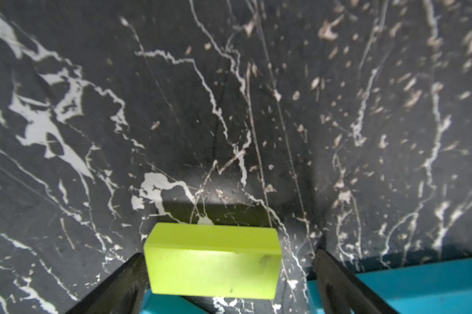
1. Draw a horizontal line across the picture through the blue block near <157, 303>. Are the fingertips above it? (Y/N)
Y
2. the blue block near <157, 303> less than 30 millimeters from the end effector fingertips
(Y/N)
N
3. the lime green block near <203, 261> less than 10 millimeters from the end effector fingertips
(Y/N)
N
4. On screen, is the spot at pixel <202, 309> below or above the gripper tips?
below
